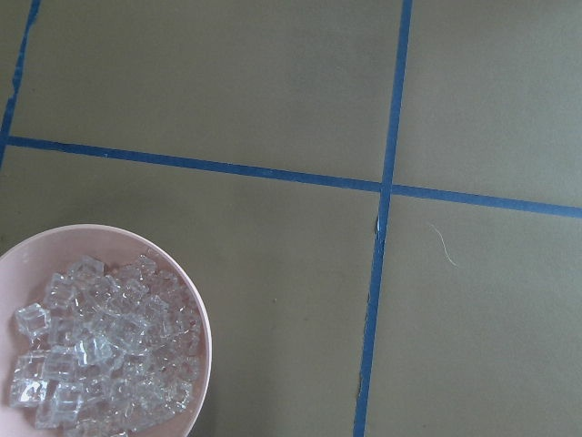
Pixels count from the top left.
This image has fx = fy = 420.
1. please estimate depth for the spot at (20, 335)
about 37.3 centimetres
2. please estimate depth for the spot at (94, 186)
about 43.3 centimetres
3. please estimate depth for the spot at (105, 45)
about 45.3 centimetres
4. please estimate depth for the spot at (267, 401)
about 40.1 centimetres
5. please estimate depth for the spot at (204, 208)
about 42.7 centimetres
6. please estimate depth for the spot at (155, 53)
about 45.0 centimetres
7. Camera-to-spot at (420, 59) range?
about 44.2 centimetres
